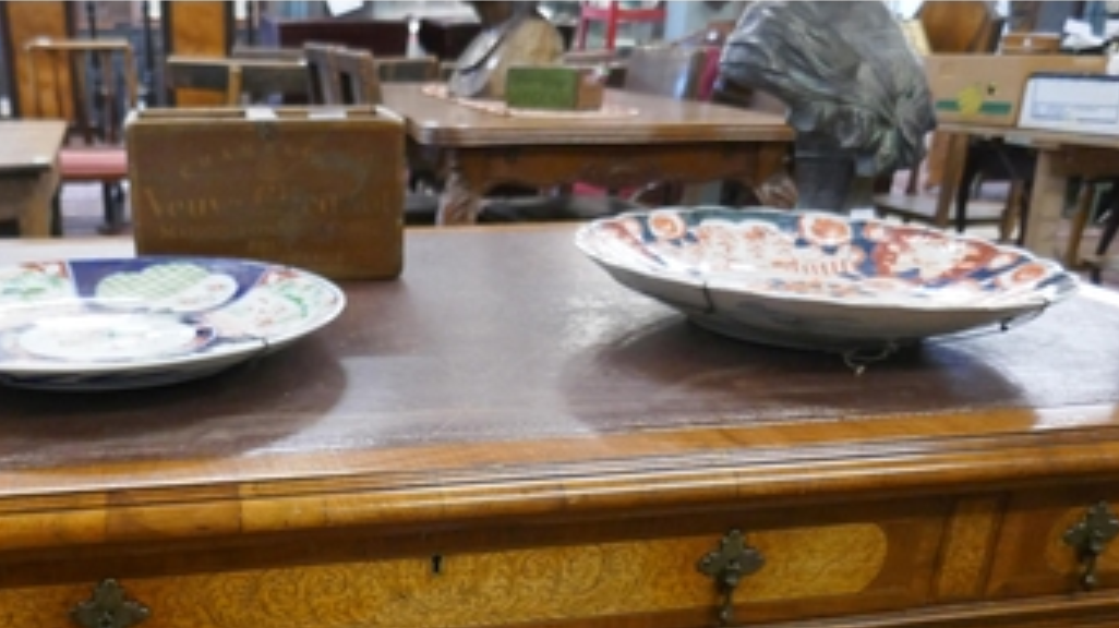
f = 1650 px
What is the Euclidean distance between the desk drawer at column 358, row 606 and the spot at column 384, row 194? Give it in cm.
around 45.4 centimeters
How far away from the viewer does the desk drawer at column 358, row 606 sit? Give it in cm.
around 104.7 centimeters
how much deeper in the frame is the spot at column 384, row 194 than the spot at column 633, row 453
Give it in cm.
around 33.0 centimeters
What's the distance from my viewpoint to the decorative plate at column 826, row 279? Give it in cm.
around 127.4 centimeters
